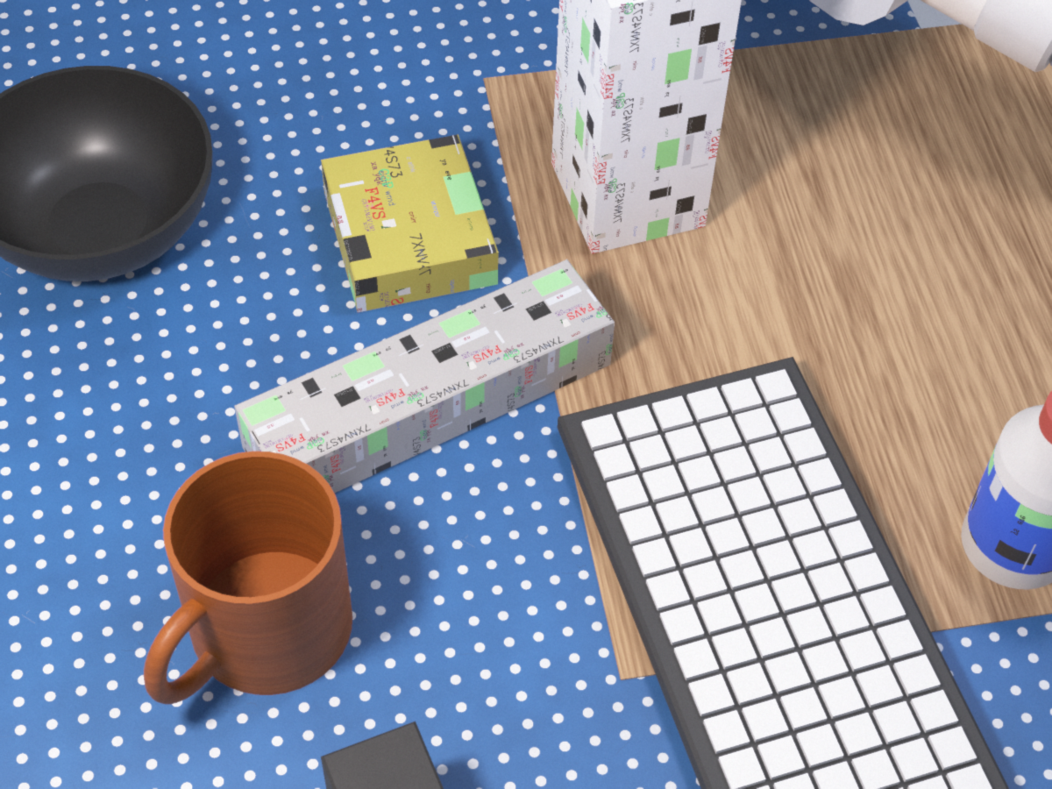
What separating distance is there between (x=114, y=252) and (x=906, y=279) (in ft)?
1.396

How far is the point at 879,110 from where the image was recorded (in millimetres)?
1066

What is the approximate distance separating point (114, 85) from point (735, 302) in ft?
1.196

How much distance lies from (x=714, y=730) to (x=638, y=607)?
0.235 feet

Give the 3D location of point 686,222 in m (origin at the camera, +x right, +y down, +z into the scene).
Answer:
(0.089, -0.095, 1.002)

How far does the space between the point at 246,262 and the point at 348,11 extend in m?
0.202

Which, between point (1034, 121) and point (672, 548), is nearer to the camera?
point (672, 548)

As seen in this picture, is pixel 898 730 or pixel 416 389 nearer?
pixel 898 730

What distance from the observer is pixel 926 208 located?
102.3 cm

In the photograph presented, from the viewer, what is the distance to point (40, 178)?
39.80 inches

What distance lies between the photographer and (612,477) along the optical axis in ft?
2.946

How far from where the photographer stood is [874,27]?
1.107m

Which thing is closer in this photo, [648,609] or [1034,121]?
[648,609]

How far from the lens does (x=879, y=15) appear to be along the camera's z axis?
953mm

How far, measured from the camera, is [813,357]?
0.962 metres

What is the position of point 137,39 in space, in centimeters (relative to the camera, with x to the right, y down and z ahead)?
(-23.4, -21.3, 108.7)

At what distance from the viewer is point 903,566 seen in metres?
0.890
